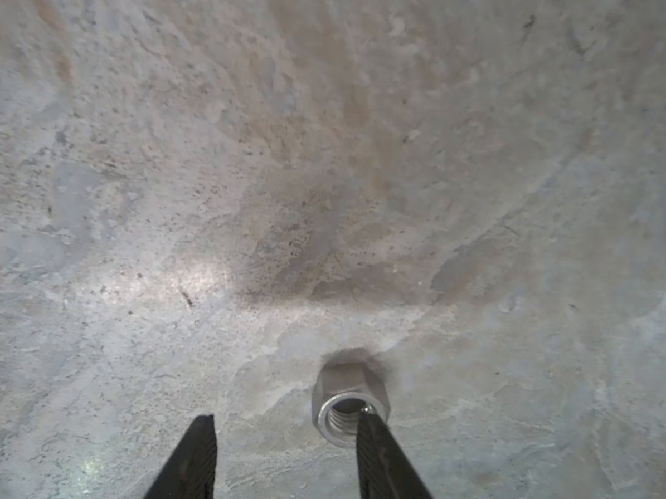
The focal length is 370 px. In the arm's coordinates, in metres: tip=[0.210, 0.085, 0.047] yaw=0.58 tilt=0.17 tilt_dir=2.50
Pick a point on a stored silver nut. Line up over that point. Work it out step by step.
Stored silver nut: at (350, 390)
Spot straight below the gripper: (288, 341)
Error right in the picture ~ 0.021 m
Error up in the picture ~ -0.013 m
Picture right, in the arm's axes = (cos(yaw), sin(yaw)) = (cos(0.58), sin(0.58)) = (0.836, 0.548)
Picture up, in the arm's axes = (-sin(yaw), cos(yaw)) = (-0.548, 0.836)
Move = error right * picture right + error up * picture up = 0.021 * (0.836, 0.548) + (-0.013) * (-0.548, 0.836) = (0.025, 0.001) m
New position = tip + move = (0.210, 0.085) + (0.025, 0.001) = (0.235, 0.086) m
Length of the move = sqrt(0.025**2 + 0.001**2) = 0.025 m
Lined up before the move (within 0.02 m)? 0.025 >= 0.02, so no
